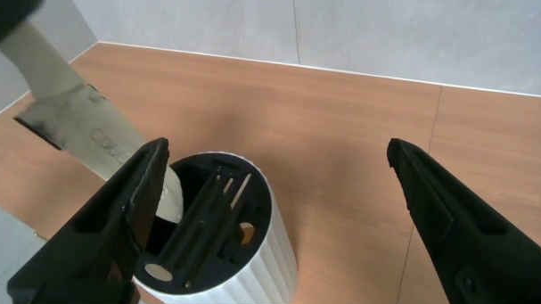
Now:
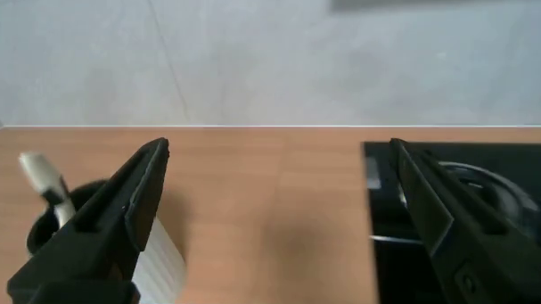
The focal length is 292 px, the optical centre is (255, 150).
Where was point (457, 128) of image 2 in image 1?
out of view
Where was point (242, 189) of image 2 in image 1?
[373, 171]
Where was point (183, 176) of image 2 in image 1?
[292, 136]
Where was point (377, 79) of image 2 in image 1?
out of view
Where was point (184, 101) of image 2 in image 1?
[301, 34]
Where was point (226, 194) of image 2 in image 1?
[351, 174]
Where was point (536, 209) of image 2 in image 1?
out of view
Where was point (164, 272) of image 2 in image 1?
[281, 287]
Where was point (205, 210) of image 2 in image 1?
[321, 191]
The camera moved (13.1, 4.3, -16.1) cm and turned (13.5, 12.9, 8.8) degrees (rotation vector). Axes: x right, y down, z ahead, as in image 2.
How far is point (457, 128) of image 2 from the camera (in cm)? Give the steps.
In image 1: out of view, so can't triangulate
Depth by eye ≈ 74.6 cm
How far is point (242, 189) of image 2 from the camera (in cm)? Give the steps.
In image 1: (373, 171)
Lens distortion: small
With the camera's turn undone = (373, 171) rotated by (-13.5, -12.9, -8.8) degrees = (312, 226)
Parallax in x = 312 − 242 = 70 px
Pixels from centre = 312 − 255 = 57 px
Depth = (focal length × move right − pixels from centre × move ahead) ÷ parallax = (292 × 13.1 − 57 × (-16.1)) ÷ 70 = (3825.2 − (-917.7)) ÷ 70 = 4742.9 ÷ 70 = 67.8 cm
